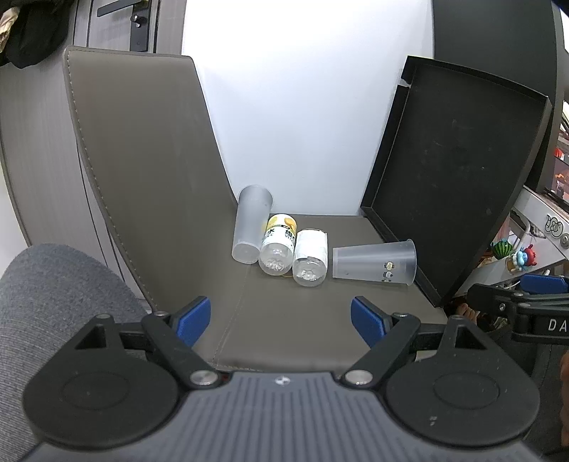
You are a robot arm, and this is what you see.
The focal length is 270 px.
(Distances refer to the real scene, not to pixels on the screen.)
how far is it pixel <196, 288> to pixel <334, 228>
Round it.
37 centimetres
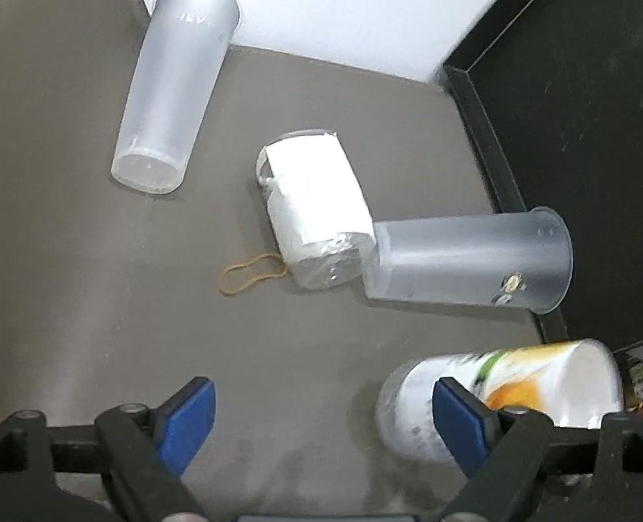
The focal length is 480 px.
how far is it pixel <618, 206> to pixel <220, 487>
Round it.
38 centimetres
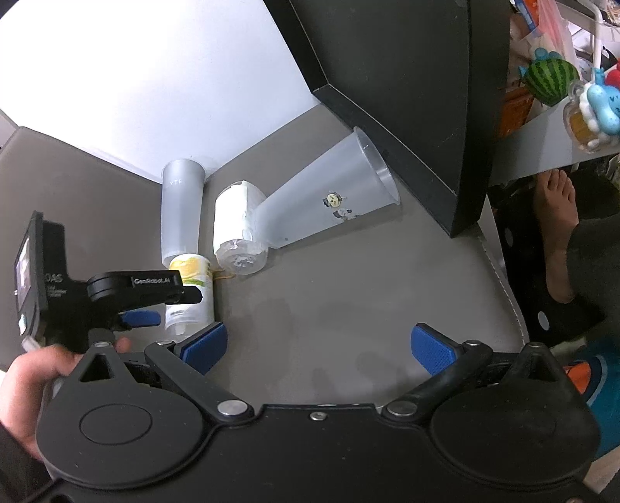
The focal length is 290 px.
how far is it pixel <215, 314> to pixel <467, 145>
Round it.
34 centimetres
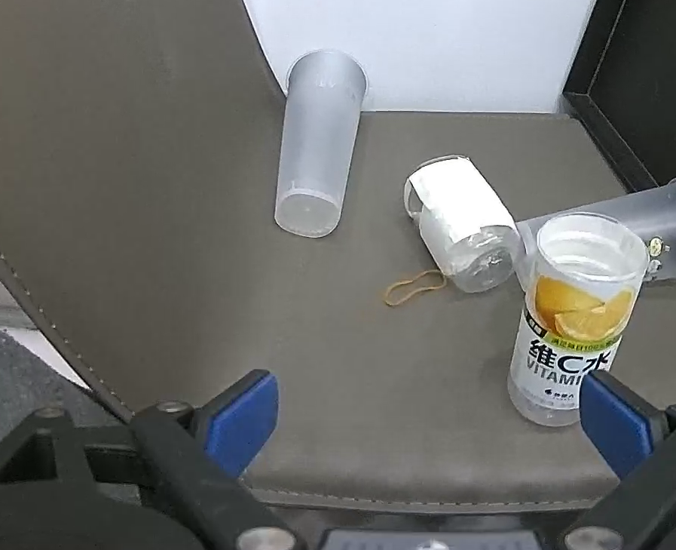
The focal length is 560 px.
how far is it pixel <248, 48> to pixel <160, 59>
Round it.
18 centimetres
